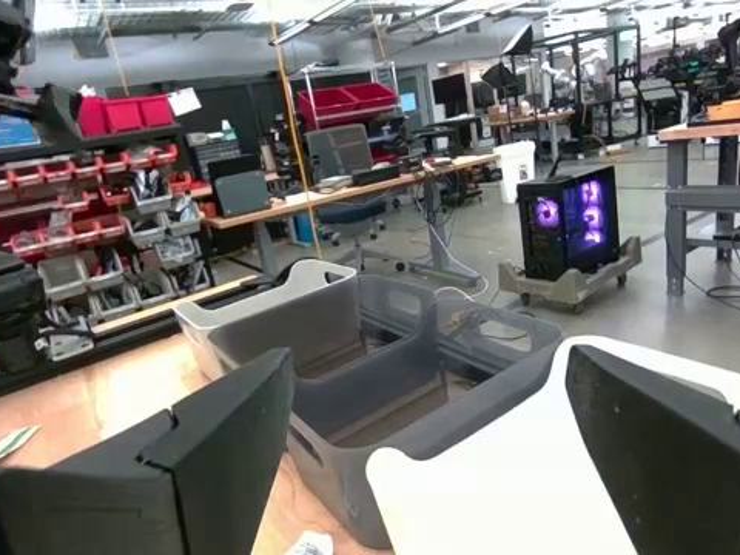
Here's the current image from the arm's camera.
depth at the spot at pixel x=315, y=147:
2.77m
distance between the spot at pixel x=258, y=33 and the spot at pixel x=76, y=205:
3.03m
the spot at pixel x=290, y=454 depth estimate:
0.40m
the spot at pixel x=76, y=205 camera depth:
1.85m
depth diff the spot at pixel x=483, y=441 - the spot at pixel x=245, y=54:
-3.97m
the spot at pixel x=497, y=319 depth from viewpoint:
0.43m
